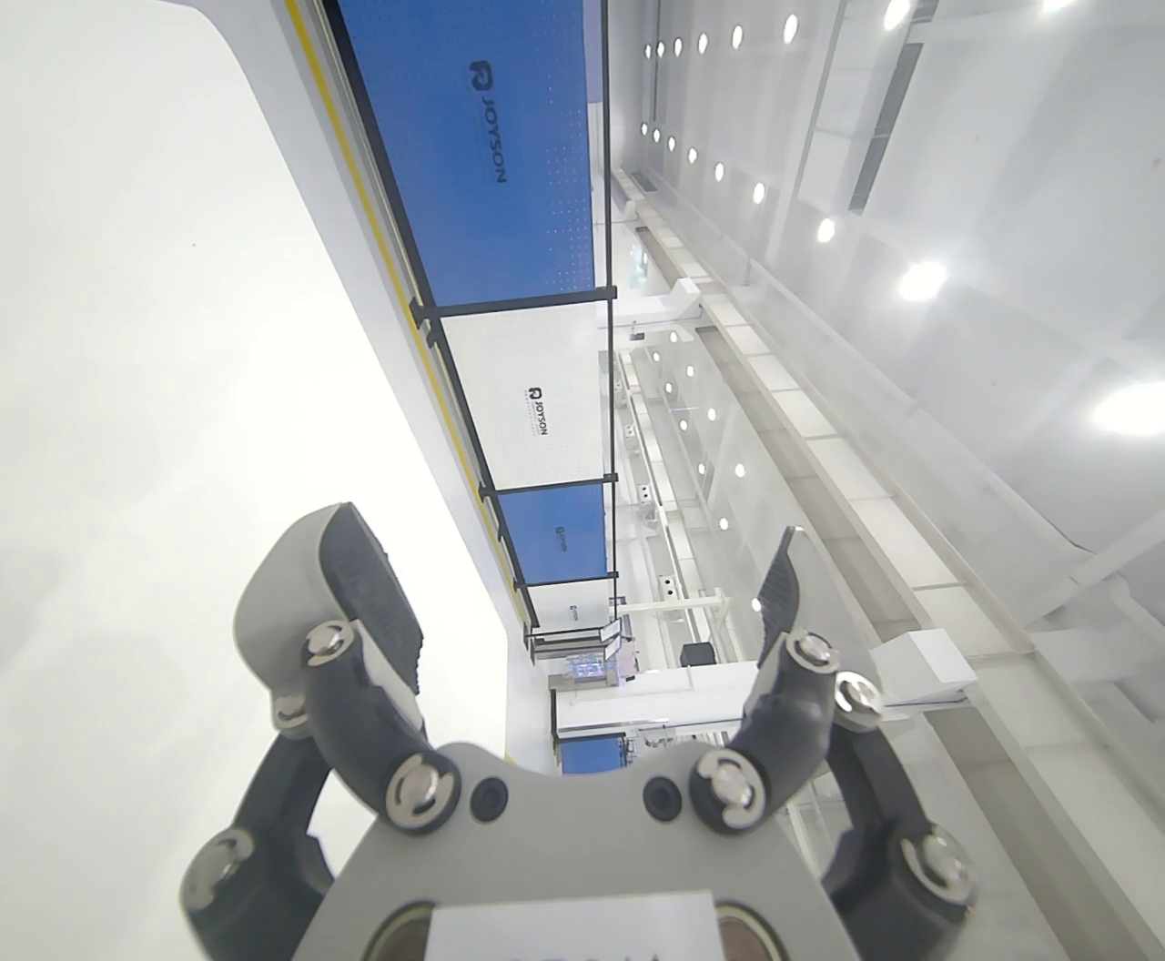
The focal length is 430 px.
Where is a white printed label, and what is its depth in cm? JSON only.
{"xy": [649, 925], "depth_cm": 4.6}
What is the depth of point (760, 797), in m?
0.06
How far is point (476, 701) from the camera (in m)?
0.80
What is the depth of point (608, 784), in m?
0.06
